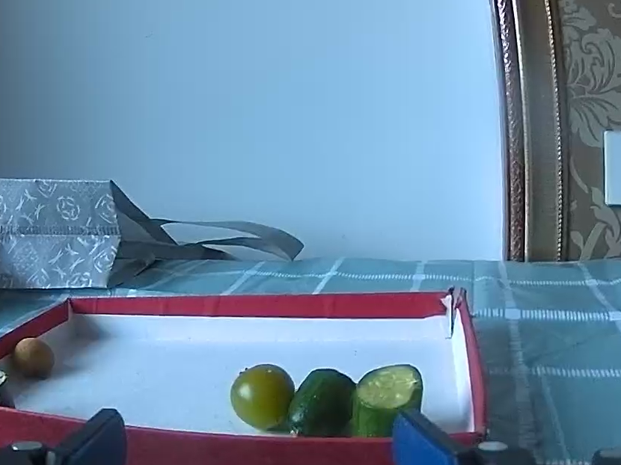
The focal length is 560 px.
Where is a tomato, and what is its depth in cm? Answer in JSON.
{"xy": [260, 395], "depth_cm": 28.3}
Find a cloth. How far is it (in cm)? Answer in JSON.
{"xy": [609, 351], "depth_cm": 32.8}
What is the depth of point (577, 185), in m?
0.586
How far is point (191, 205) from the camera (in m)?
0.864
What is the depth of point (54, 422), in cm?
25.3
